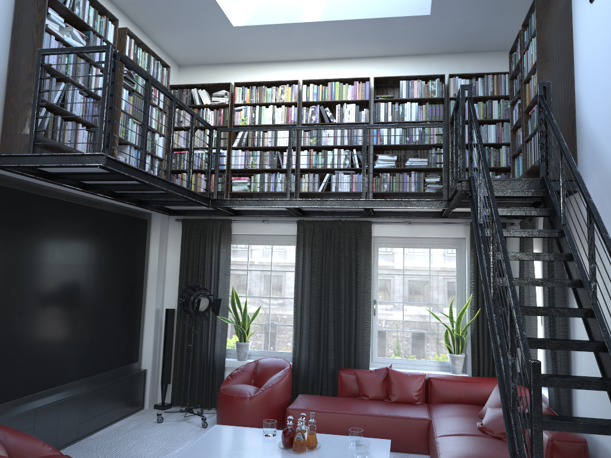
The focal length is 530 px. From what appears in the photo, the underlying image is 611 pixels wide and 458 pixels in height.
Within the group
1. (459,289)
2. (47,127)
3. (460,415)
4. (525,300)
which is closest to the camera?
(47,127)

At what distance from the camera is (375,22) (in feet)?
19.5

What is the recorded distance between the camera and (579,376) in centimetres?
286

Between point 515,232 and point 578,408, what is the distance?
1.67 metres

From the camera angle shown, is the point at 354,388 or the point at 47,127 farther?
the point at 354,388

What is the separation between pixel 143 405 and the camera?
21.3 feet

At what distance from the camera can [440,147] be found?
21.0 feet

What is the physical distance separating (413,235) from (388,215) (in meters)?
0.39

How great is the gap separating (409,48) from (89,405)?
5.43m

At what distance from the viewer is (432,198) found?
6470 millimetres

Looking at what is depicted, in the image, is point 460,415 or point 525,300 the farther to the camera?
point 525,300

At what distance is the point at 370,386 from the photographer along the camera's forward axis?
5.75 m

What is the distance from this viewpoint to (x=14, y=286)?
444 centimetres

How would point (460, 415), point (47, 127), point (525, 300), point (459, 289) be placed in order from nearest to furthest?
point (47, 127), point (460, 415), point (525, 300), point (459, 289)

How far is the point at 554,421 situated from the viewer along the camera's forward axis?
2.60 metres

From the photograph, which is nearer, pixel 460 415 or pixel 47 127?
pixel 47 127

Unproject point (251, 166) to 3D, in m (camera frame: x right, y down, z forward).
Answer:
(-0.68, -0.52, 6.69)

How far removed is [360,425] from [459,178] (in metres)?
2.63

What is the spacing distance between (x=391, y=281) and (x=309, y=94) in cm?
256

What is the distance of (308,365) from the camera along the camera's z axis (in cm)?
636

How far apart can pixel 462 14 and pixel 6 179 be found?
472cm

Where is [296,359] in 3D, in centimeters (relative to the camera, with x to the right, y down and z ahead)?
(-11, 185, 643)

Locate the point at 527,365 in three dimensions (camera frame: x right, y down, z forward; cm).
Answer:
(98, 69, 232)
